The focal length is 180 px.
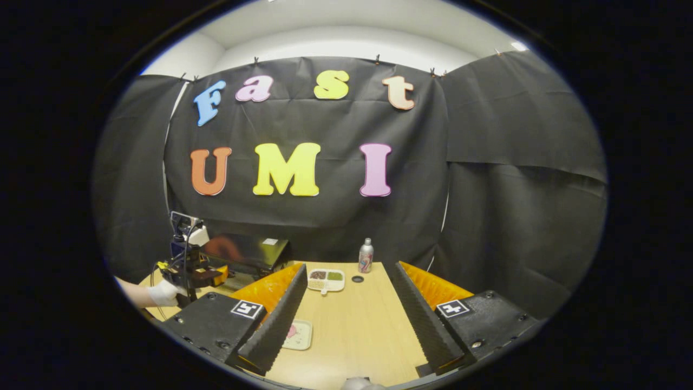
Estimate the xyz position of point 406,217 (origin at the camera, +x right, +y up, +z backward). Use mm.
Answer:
(301, -111, -856)

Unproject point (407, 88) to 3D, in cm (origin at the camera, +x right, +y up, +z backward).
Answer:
(37.5, 78.9, -83.1)

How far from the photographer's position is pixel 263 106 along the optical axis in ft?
2.478

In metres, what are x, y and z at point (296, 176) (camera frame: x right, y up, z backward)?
(-0.252, 0.120, -0.811)

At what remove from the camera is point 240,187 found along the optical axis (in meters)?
0.752

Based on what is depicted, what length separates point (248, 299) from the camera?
78 millimetres

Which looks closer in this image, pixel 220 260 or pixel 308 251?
pixel 220 260

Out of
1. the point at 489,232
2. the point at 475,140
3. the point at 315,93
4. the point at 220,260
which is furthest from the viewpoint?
the point at 315,93

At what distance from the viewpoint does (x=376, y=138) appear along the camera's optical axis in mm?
817

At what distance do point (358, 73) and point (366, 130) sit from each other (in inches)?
19.53

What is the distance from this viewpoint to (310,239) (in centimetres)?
83.0

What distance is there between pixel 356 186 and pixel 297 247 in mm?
464

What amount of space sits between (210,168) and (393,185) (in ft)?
3.246

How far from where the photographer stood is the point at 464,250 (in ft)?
2.118

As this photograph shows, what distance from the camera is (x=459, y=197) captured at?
0.733 m

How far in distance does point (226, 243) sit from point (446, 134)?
4.164 ft

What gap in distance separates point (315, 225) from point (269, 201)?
270 millimetres

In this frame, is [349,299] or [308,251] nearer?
[349,299]

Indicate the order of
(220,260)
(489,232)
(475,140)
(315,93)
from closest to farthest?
(220,260), (489,232), (475,140), (315,93)

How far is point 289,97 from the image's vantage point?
0.785 m

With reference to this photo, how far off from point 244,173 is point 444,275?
4.017ft

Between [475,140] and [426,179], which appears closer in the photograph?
[475,140]

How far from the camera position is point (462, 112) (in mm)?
682
